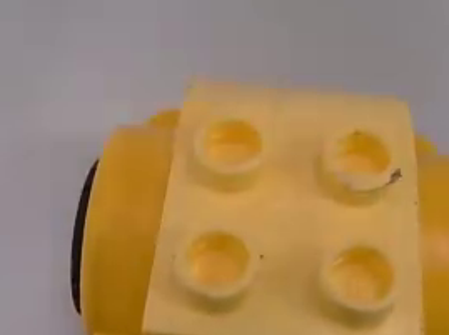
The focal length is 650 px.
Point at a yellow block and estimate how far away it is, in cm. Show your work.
Location: (287, 282)
Opposite edges: (159, 231), (417, 253)
Size in pixels = √((417 − 159)² + (253 − 231)²) = 259 px
Actual size ≈ 3.0 cm
Distance = focal length × actual size ÷ size in pixels = 650 × 3.0 ÷ 259 = 7.5 cm
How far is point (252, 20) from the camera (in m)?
0.147
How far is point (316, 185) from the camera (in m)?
0.080
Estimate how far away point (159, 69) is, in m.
0.138
